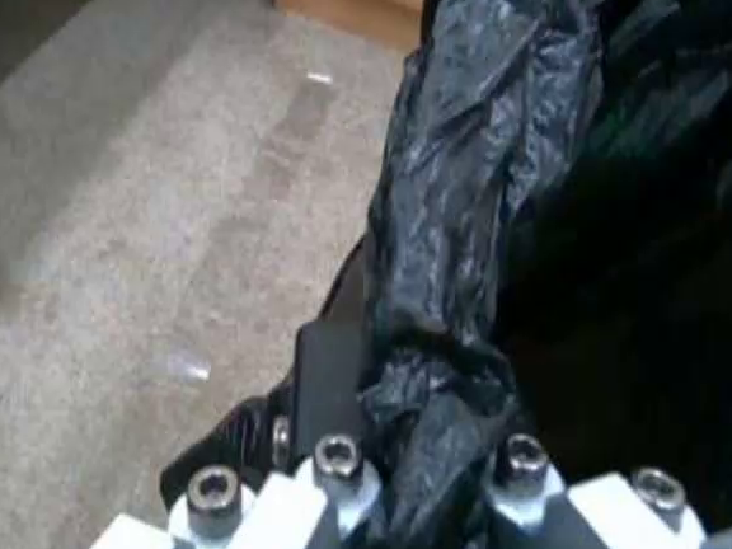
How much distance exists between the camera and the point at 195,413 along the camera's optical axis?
498mm

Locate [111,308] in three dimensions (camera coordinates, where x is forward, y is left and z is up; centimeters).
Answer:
(54.3, 22.9, -2.3)

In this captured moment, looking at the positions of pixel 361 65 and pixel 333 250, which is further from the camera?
pixel 361 65

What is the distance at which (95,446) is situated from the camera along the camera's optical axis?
460 mm

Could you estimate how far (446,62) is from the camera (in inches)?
4.66

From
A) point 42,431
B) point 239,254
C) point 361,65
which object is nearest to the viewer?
point 42,431

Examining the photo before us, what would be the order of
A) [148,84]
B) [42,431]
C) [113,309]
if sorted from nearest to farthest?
1. [42,431]
2. [113,309]
3. [148,84]

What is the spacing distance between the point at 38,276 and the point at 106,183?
12.0 cm

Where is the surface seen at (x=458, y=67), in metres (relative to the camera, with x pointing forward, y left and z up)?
(0.118, -0.017, 0.029)

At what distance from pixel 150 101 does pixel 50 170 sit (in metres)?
0.15

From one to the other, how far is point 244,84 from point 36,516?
0.50 metres

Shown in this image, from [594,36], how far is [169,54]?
771 millimetres

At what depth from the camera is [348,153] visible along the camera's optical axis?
29.83 inches

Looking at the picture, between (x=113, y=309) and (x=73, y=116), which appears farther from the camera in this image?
(x=73, y=116)

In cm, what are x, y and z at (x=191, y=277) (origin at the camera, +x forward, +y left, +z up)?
(58.6, 16.8, -0.2)

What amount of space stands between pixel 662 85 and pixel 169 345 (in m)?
0.46

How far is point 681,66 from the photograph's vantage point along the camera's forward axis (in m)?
0.15

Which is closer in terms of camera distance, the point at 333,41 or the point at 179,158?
the point at 179,158

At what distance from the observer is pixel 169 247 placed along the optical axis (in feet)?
1.98

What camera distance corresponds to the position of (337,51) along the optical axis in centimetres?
90.1

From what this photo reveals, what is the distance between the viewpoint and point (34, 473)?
436mm

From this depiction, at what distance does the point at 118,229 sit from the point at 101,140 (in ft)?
0.40

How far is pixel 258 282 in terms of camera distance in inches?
23.60
